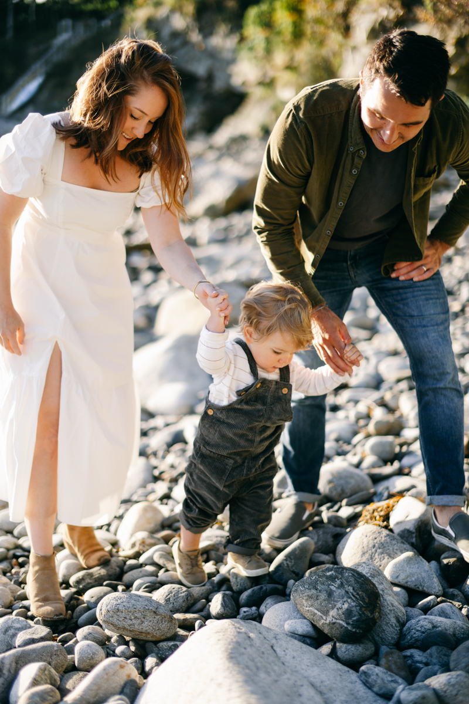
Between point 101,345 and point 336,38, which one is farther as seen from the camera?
point 336,38

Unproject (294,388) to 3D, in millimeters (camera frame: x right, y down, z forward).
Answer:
(277, 170, 2561)

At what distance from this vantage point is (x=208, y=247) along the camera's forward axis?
33.4 ft

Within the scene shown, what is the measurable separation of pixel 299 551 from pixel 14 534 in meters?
1.67

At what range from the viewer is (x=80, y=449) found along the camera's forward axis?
2441 millimetres

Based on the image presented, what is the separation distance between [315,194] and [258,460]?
4.08 ft

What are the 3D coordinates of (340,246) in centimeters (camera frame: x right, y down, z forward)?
(52, -52, 272)

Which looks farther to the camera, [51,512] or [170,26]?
[170,26]

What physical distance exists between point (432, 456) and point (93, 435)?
1.57m

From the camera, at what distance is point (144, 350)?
595 cm

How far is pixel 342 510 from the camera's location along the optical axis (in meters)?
3.03

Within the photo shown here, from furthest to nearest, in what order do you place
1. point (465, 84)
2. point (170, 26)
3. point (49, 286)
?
point (170, 26) > point (465, 84) > point (49, 286)

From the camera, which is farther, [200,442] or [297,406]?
[297,406]

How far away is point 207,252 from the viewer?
9695 mm

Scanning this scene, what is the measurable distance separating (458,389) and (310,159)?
1.26m

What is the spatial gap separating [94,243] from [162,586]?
1.60 metres

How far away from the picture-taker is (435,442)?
8.43 feet

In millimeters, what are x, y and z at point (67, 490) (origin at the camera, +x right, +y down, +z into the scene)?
(-733, 609, 2418)

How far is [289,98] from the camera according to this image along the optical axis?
46.9ft

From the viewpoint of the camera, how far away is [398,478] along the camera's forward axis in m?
3.21

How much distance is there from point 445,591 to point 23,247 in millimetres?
2370

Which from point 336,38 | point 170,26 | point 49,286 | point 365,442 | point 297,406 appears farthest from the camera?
point 170,26

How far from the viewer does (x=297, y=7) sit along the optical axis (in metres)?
13.4
